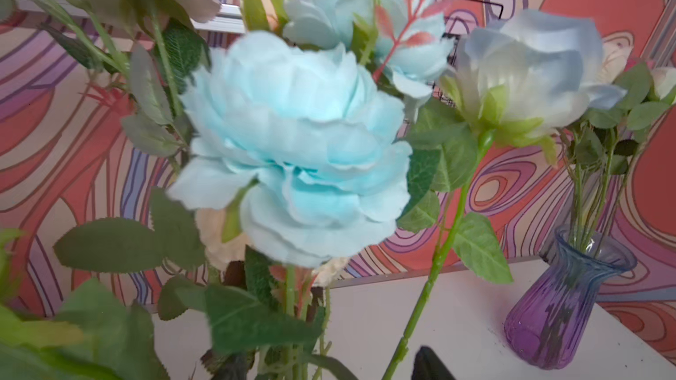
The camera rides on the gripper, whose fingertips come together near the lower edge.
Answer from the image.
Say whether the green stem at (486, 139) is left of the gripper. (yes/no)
No

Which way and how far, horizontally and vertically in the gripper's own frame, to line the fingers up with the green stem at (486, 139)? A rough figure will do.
Right 10 cm; up 4 cm

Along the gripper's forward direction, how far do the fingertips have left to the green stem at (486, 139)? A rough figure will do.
11 cm

